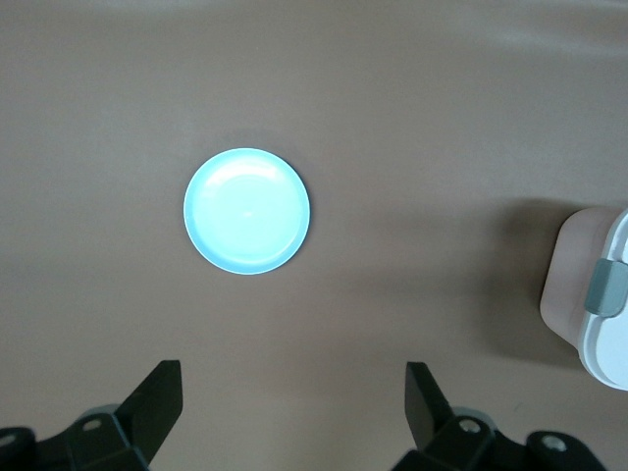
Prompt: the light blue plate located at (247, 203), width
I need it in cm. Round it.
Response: 18 cm wide.

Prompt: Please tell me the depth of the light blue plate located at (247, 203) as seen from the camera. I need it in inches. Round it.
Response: 22 in or so.

